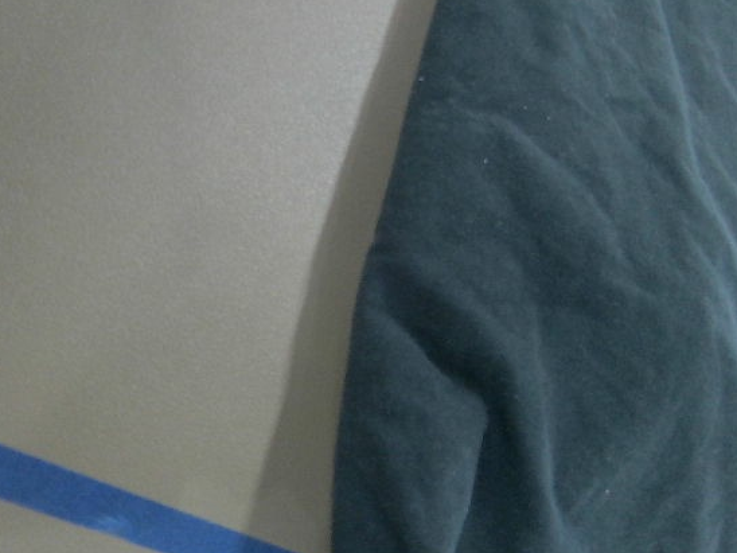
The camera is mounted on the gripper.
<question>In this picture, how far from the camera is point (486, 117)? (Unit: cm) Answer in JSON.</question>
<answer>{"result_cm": 18.3}</answer>
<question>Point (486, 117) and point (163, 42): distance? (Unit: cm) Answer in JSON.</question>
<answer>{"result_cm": 9.0}</answer>
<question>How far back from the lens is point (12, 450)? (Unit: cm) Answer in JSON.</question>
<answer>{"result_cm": 12.9}</answer>
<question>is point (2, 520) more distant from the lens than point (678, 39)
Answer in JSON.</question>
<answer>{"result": false}</answer>
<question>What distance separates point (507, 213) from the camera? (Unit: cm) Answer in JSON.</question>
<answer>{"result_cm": 18.3}</answer>
